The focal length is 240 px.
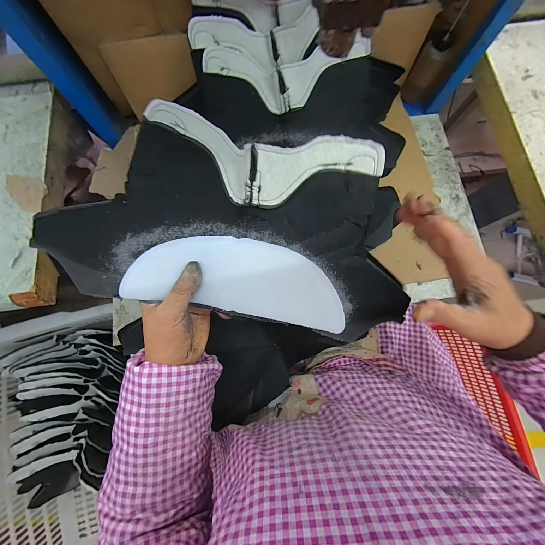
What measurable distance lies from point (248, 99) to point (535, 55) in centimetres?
52.9

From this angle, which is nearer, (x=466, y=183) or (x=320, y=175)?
(x=320, y=175)

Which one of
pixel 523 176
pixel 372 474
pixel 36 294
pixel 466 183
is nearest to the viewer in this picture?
pixel 372 474

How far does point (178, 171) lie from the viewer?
241 millimetres

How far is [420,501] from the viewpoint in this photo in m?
0.16

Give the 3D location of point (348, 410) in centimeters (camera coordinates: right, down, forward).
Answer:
(8.6, 15.6, 26.9)

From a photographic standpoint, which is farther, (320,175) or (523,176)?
(523,176)

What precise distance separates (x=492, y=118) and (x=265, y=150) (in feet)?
1.60

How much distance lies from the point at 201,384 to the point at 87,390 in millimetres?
450

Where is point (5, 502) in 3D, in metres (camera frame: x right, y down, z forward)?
(-0.578, 0.498, 0.516)

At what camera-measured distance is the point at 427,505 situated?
0.528 ft

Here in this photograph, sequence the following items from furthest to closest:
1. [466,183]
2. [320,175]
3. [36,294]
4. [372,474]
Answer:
[466,183] → [36,294] → [320,175] → [372,474]

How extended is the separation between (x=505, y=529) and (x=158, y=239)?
1.089ft

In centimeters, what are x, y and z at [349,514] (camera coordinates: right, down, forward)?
(5.2, 16.2, 16.0)

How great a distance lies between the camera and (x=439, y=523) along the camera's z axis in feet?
0.49

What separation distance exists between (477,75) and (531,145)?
0.18 m

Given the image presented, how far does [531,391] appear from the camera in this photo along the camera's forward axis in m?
0.22

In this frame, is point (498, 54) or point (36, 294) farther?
point (498, 54)

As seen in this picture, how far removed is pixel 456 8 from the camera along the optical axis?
0.39 meters

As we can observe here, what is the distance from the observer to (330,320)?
18.8 centimetres

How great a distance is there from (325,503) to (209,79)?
0.52 meters

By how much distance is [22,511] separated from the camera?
53.9cm

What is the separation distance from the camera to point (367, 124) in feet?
1.27
